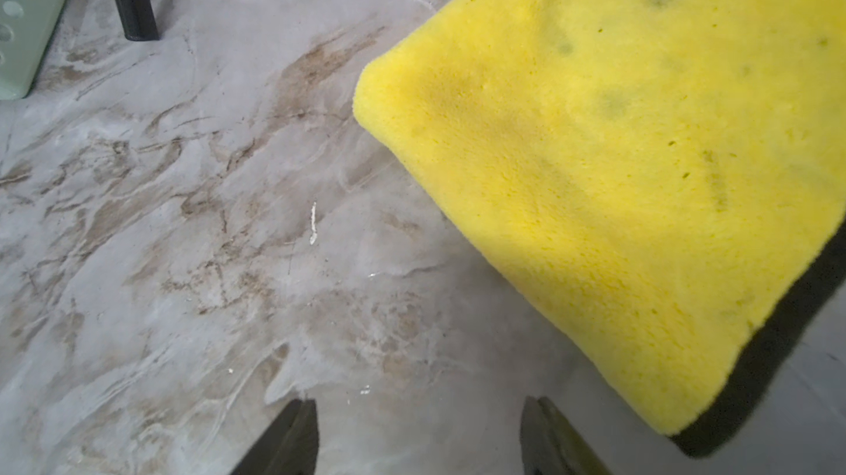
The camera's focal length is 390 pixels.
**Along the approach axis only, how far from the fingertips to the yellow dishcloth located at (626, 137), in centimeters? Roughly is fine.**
7 cm ahead.

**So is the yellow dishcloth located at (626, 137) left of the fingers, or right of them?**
For the yellow dishcloth located at (626, 137), it's right.

